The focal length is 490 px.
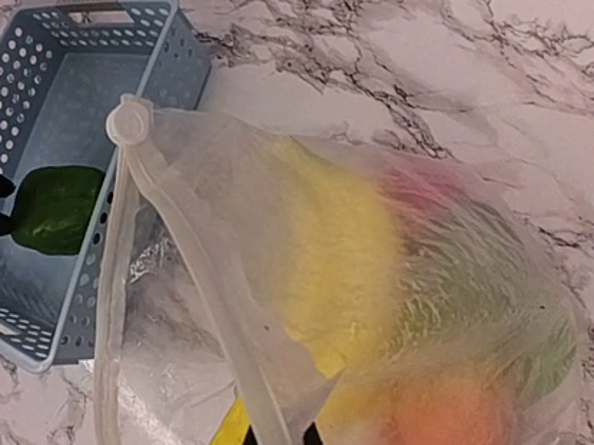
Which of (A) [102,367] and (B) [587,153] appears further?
(A) [102,367]

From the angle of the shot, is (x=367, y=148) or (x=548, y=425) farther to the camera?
(x=367, y=148)

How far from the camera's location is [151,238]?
38.3 centimetres

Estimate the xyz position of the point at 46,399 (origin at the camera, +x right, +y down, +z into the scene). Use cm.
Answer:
(-21.7, 16.0, 37.7)

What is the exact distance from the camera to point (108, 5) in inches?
14.15

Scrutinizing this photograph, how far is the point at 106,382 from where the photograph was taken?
34.7 centimetres

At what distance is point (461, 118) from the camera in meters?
0.340

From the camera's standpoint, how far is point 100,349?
348mm

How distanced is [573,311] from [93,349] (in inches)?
13.30

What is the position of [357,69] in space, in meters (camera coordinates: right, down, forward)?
(0.048, -0.119, 0.373)

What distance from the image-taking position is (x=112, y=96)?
43.3 centimetres

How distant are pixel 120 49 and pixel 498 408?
17.05 inches

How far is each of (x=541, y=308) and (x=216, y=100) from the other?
0.296m

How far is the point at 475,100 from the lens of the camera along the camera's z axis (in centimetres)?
34.0

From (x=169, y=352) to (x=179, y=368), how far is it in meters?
0.014

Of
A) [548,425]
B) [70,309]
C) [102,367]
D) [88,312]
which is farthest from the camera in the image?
[102,367]

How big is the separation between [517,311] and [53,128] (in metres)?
0.440

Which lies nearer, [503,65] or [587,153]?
[587,153]

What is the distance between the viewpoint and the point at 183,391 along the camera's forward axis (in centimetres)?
34.4

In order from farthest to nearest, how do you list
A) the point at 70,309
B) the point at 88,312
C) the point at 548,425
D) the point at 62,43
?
the point at 62,43 > the point at 88,312 > the point at 70,309 > the point at 548,425

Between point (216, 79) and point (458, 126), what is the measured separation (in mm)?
205

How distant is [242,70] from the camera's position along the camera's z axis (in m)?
0.402

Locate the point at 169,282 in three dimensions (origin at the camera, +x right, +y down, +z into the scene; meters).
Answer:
(-0.097, 0.047, 0.369)
